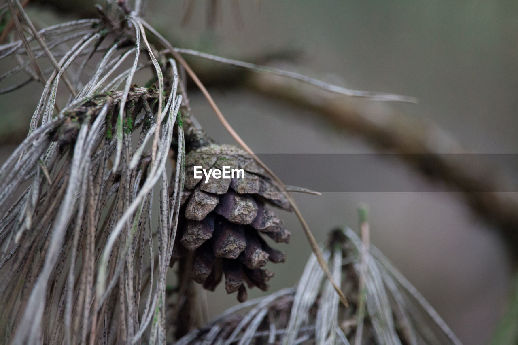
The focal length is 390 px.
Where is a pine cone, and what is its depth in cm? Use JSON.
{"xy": [229, 221], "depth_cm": 10.1}
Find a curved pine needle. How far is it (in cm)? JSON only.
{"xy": [255, 157], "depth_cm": 10.6}
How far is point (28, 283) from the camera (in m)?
0.08
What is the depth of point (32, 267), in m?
0.08
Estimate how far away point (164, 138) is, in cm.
9.0
